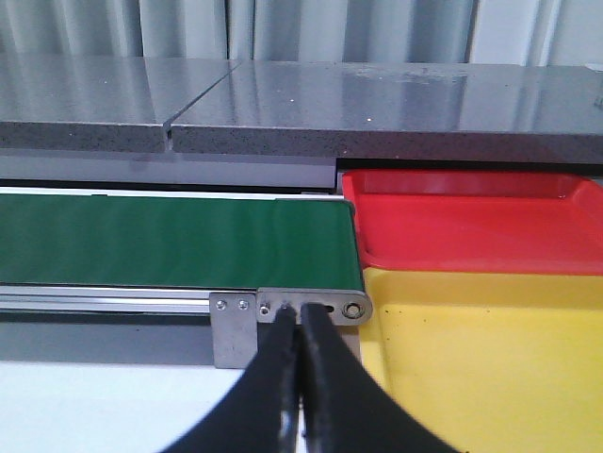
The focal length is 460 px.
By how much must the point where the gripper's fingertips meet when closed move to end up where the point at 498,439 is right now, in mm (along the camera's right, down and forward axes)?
(125, 110, 182)

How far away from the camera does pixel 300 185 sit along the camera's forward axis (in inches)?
25.71

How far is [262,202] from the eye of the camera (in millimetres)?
456

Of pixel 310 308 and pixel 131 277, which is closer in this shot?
pixel 310 308

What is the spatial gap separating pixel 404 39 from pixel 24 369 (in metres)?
1.118

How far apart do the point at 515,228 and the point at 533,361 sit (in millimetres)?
231

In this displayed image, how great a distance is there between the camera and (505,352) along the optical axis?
36.7 centimetres

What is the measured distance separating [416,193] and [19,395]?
0.496m

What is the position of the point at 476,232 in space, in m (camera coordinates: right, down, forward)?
(0.208, 0.020, 0.545)

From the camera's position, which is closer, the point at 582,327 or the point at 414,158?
the point at 582,327

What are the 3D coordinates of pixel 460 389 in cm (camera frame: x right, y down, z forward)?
(11.6, 12.4, 33.4)

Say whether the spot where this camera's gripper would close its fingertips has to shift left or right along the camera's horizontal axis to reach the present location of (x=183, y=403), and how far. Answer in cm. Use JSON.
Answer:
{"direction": "left", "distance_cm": 8.3}

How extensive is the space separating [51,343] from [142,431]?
0.417ft

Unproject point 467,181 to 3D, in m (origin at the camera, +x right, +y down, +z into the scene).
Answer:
(0.227, -0.045, 0.624)

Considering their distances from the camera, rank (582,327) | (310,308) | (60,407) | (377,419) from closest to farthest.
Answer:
1. (377,419)
2. (310,308)
3. (60,407)
4. (582,327)

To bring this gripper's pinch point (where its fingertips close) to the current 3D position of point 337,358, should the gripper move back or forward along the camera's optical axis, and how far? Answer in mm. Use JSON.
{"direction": "back", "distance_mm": 30}

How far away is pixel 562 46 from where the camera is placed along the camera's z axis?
1117 millimetres

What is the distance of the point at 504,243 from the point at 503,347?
182 millimetres

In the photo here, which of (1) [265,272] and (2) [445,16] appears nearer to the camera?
(1) [265,272]

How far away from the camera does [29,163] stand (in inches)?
25.65

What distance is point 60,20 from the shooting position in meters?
1.270

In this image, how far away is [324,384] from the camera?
78mm

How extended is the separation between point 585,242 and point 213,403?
443 mm

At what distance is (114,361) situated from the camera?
1.180 feet

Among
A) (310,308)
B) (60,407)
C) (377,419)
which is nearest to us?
(377,419)

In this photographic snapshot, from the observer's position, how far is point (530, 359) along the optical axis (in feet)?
1.183

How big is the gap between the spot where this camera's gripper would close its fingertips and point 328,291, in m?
0.210
